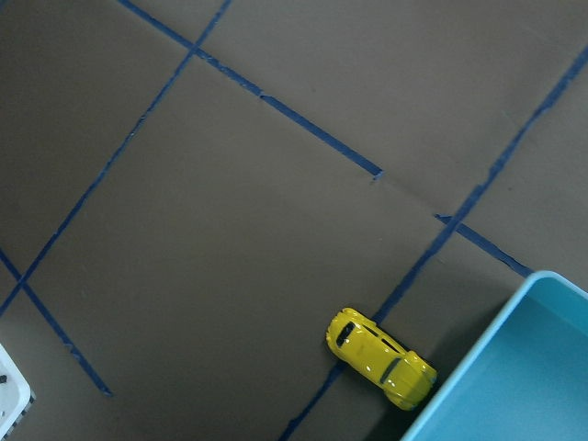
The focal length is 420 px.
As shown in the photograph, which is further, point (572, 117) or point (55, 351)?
point (55, 351)

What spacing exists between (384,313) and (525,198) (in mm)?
171

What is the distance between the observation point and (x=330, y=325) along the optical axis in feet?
1.373

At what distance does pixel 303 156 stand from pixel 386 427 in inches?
11.35

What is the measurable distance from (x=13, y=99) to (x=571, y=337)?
790 mm

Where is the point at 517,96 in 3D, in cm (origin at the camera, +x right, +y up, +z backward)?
(21.8, 12.0, -41.5)

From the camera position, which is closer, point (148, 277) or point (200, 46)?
point (148, 277)

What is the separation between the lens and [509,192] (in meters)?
0.403

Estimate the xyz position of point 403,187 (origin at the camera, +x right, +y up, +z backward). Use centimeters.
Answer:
(11.1, 3.2, -43.6)

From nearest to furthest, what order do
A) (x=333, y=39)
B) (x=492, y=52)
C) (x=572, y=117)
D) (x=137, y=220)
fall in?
(x=572, y=117) → (x=492, y=52) → (x=333, y=39) → (x=137, y=220)

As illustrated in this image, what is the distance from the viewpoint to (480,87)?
16.90 inches

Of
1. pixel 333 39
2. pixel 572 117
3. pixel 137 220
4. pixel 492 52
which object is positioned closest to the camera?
pixel 572 117

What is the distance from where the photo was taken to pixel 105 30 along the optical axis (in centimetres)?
62.0

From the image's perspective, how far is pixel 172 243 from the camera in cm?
51.3

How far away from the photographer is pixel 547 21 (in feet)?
1.379

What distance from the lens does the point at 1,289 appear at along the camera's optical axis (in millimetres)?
589

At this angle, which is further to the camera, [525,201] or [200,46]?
[200,46]

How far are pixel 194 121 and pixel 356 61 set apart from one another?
21.1 centimetres

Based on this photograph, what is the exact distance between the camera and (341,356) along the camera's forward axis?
395mm

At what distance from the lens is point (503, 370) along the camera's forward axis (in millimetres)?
376

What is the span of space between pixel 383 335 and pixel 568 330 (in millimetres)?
157

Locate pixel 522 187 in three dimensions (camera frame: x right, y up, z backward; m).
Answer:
(0.214, 0.029, -0.400)

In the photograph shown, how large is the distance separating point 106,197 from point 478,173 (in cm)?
45.1
